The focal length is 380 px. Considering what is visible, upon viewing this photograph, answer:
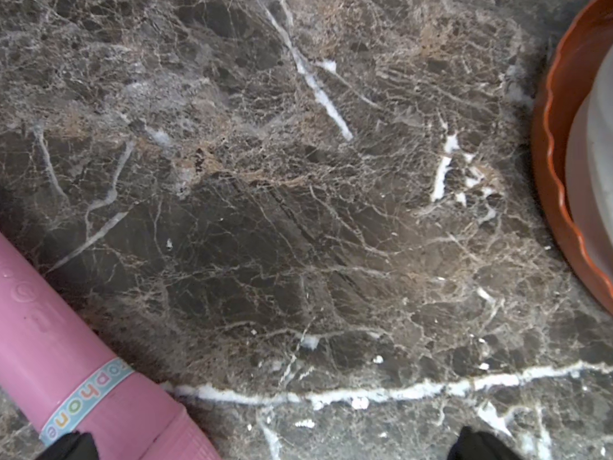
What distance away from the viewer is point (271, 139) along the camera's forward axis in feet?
0.652

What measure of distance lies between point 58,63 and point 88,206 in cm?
7.4

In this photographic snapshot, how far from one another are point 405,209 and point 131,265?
0.141 m

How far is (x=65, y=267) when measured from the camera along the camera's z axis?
168mm

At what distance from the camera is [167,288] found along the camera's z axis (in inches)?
6.87

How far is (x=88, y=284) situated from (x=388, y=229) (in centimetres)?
15.0

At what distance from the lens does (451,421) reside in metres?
0.188

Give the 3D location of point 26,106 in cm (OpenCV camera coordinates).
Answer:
(-14.1, -5.8, 17.8)

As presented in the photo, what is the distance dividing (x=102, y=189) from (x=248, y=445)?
13.2 cm

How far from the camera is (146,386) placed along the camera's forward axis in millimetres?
140

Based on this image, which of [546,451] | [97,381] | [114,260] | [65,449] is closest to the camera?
[65,449]

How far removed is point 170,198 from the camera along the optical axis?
18.3 cm

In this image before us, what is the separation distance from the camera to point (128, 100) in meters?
0.188

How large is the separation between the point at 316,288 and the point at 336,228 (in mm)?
31

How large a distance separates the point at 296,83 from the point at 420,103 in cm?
7.1

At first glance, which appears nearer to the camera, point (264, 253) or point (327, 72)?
point (264, 253)

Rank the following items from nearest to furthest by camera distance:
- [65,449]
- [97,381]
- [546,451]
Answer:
[65,449] < [97,381] < [546,451]

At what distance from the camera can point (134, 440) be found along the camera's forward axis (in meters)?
0.126

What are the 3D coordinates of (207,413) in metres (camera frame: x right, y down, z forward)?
(-0.046, 0.078, 0.168)

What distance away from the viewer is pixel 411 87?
22.0 centimetres

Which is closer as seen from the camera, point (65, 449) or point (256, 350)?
point (65, 449)

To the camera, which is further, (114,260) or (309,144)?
(309,144)

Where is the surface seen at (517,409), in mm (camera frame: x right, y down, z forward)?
(103, 83, 195)
